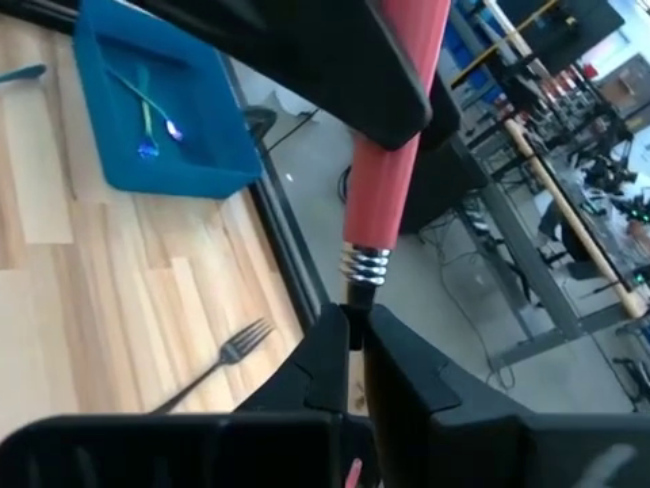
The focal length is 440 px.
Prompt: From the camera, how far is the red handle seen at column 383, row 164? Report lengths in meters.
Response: About 0.098 meters

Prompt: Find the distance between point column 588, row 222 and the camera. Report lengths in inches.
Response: About 98.2 inches

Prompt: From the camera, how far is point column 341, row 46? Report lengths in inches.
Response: About 3.5 inches

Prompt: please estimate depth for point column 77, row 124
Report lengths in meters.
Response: About 0.491 meters

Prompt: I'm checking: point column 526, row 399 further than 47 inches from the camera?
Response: Yep

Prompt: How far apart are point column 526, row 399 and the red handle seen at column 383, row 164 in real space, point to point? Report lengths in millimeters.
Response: About 2989 millimeters

